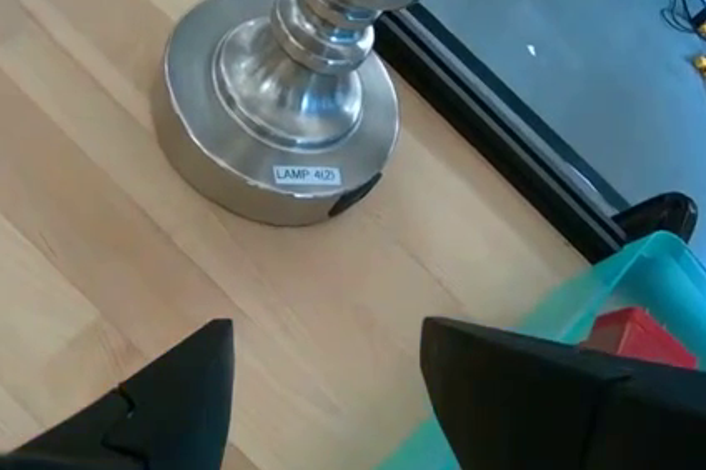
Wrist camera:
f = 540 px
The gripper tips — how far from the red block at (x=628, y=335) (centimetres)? The gap is 22.2 centimetres.
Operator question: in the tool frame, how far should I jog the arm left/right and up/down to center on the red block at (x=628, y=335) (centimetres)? It's 15.8 centimetres right and 7.6 centimetres down.
